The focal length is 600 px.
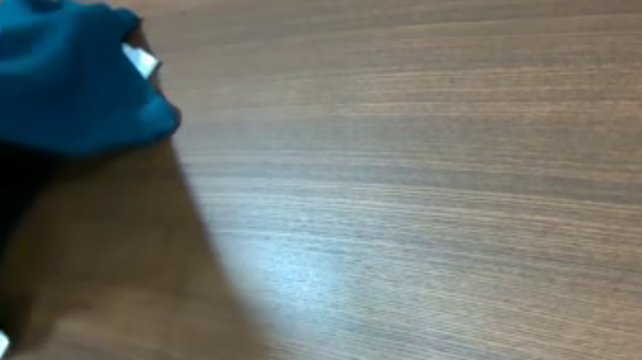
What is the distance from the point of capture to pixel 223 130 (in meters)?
0.52

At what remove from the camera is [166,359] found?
17.10 inches

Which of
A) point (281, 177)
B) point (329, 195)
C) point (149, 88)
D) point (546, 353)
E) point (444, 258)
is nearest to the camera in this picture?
point (546, 353)

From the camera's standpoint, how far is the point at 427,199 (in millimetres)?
381

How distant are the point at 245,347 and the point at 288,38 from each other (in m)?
0.27

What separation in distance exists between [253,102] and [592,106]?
274 millimetres

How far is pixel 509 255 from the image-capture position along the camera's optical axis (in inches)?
13.23

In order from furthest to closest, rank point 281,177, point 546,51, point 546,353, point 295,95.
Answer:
point 295,95 → point 281,177 → point 546,51 → point 546,353

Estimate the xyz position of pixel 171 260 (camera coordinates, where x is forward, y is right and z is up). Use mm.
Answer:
(477, -114, -63)

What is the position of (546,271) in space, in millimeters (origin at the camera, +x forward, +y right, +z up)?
(320, 125, -51)

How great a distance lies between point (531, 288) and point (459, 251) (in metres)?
0.05

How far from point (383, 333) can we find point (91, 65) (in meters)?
0.35

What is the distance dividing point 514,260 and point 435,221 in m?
0.06

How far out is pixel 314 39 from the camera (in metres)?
0.51

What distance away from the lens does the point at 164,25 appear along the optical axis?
2.115ft

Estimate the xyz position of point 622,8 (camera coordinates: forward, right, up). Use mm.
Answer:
(371, 194, 110)

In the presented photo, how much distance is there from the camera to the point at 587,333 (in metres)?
0.29

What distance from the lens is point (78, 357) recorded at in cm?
48.2

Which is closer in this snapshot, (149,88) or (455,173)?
(455,173)

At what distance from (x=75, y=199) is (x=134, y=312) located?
160mm

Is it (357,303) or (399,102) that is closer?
(357,303)

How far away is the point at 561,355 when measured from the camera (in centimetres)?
29.7

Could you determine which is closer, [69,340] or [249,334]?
[249,334]
